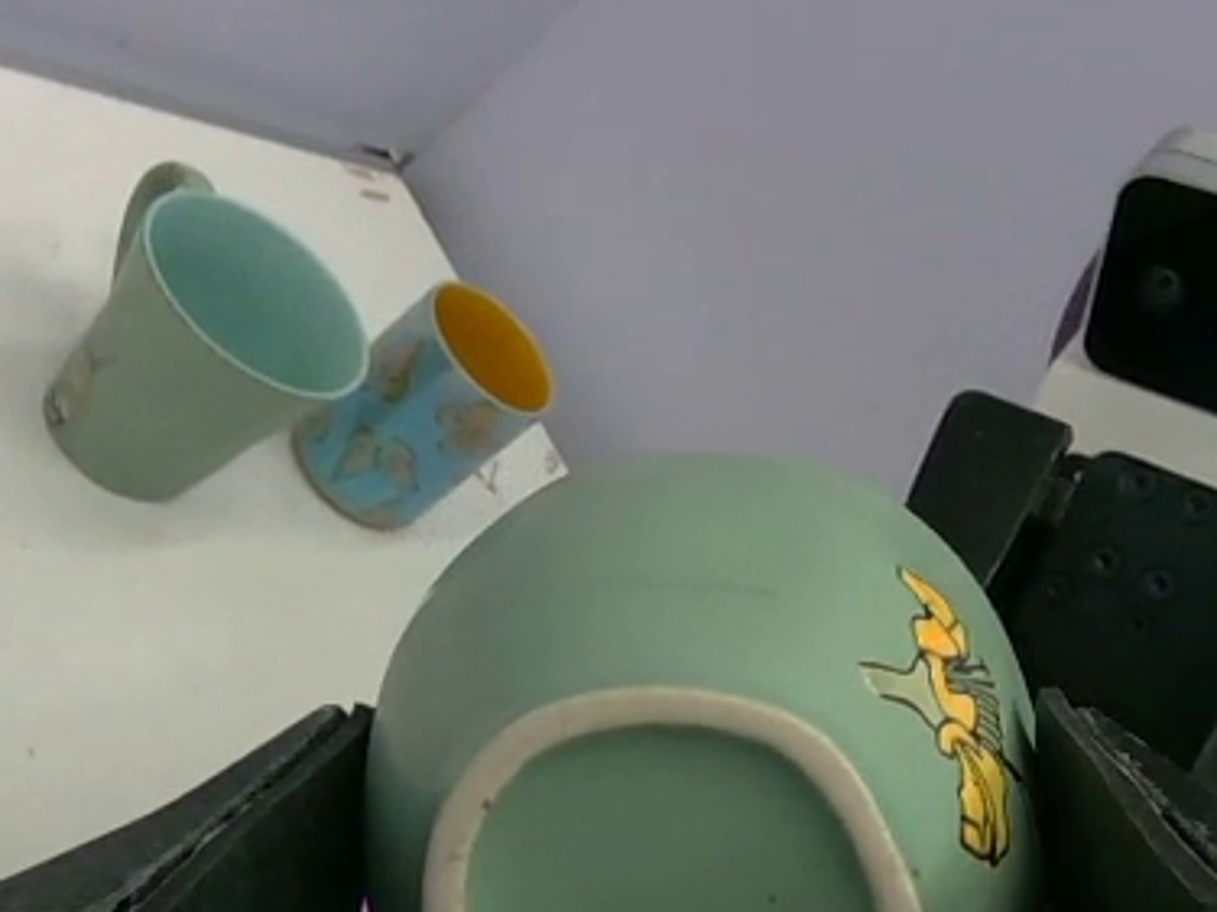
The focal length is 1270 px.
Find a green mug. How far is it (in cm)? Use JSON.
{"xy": [705, 871], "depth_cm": 10.8}
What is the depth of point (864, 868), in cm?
10.7
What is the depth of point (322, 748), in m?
0.128
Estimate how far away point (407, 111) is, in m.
0.928
